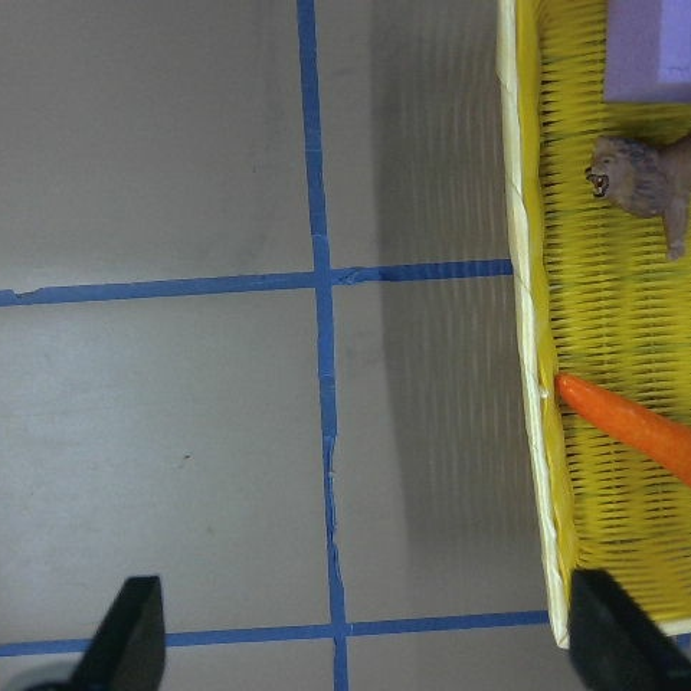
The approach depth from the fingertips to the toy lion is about 218 millimetres.
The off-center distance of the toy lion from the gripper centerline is 169 millimetres to the right.
